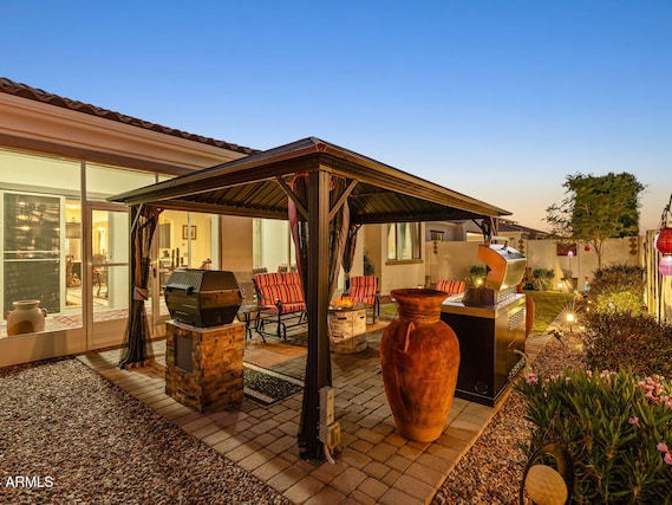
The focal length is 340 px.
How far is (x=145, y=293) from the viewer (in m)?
5.12

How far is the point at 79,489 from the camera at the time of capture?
2425 millimetres

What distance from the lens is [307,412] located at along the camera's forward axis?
2804 mm

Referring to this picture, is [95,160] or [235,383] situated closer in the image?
[235,383]

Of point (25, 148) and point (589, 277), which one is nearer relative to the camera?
point (25, 148)

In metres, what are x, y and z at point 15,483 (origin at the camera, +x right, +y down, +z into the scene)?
(-2.34, 1.68, 2.53)

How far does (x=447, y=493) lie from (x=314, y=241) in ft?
6.70

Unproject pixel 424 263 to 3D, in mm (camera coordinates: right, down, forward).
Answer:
(3980, 473, 14892)

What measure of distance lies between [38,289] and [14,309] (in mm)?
548

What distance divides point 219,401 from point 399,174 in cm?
309

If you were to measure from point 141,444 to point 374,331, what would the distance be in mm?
4765

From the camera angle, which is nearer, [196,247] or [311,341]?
[311,341]

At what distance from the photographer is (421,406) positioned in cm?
280

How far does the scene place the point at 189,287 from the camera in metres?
3.61

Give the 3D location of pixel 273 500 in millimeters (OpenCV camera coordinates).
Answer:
(-415, 1654, 2251)

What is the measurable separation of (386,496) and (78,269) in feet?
21.1

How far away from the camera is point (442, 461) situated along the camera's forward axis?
2.63 meters

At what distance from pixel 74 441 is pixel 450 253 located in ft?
46.9

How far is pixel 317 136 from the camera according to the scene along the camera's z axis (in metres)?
2.86

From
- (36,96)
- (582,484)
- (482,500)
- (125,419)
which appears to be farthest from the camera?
(36,96)

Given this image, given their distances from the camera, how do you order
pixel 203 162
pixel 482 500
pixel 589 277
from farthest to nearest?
pixel 589 277, pixel 203 162, pixel 482 500

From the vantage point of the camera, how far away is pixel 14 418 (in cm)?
349

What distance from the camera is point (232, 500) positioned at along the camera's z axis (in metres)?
2.27
